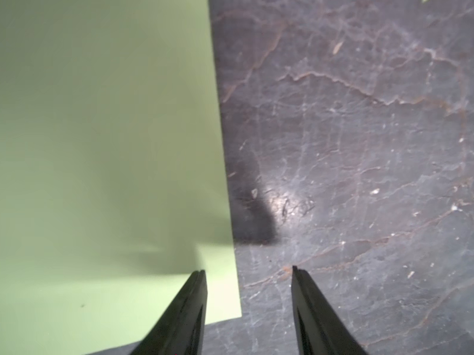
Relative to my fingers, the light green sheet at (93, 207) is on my left.
